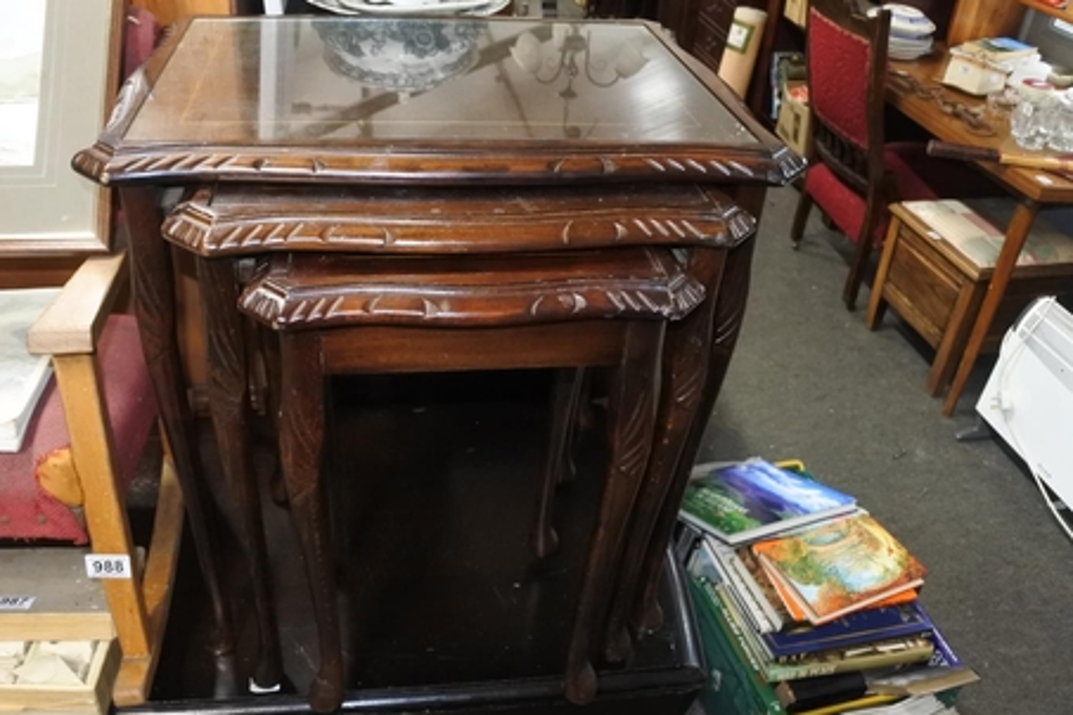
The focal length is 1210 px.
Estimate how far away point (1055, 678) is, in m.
1.684
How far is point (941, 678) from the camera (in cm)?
153.1
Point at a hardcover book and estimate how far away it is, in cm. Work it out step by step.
Pixel: (756, 500)
Endpoints: (683, 500), (853, 500)
Apparent size = 853 - 683 = 170 px
Real size ≈ 23.2 cm
Distance = focal length × real size / apparent size = 1210 × 23.2 / 170 = 165.1 cm
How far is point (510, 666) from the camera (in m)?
1.417
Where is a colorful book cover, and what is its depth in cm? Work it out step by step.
Pixel: (839, 564)
Endpoints: (759, 559), (922, 567)
Apparent size = √((922 - 759)² + (567 - 559)²) = 163 px
Real size ≈ 20.6 cm
Distance = focal length × real size / apparent size = 1210 × 20.6 / 163 = 152.9 cm
